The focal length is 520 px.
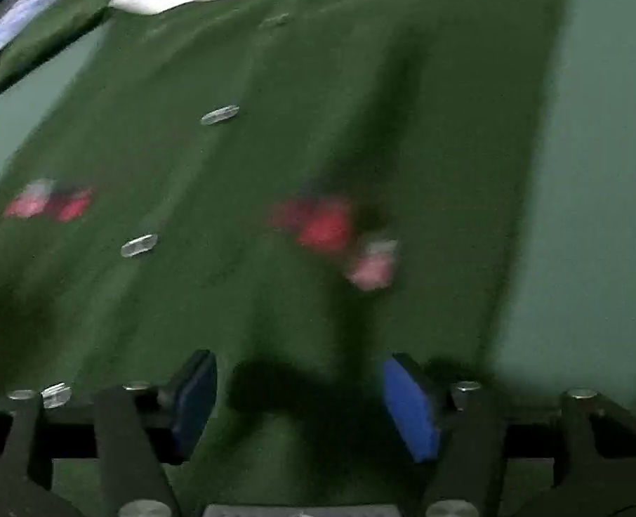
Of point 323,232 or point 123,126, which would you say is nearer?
point 323,232

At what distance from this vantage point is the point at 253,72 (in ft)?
1.047

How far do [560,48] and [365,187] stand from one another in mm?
152

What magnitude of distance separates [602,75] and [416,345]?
0.612ft

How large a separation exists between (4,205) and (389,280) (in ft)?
0.930

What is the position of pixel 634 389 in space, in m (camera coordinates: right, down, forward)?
(0.117, 0.049, 0.164)

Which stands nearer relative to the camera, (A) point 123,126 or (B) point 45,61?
(A) point 123,126

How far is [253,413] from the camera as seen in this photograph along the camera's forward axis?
19.3cm

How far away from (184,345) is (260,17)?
253 millimetres

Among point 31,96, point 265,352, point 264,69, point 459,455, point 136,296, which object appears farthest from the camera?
point 31,96

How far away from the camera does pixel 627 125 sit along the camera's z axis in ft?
0.738

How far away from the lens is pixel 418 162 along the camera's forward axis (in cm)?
24.3

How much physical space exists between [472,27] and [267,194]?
6.32 inches

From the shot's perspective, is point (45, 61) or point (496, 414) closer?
point (496, 414)

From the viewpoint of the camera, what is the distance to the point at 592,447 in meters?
0.071

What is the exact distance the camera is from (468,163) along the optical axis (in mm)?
235

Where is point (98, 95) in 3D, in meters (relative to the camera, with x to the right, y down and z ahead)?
(-0.171, -0.126, 0.369)

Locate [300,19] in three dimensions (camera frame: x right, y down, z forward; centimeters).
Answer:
(-1.1, -16.5, 33.5)

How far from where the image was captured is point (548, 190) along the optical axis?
218 millimetres

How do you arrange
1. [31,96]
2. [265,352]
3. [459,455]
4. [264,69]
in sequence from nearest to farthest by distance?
[459,455]
[265,352]
[264,69]
[31,96]

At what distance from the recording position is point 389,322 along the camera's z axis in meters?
0.202

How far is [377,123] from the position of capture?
0.860ft

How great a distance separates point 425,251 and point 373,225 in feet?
0.088
